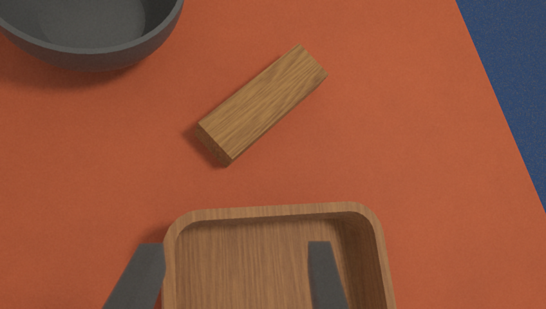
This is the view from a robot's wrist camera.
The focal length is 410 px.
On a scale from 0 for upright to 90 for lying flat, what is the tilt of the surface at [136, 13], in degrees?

90

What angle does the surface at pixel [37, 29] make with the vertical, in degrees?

49

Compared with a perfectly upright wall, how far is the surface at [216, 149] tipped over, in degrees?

0

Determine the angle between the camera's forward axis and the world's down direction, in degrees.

24

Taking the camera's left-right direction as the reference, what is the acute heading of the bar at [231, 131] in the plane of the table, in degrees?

46

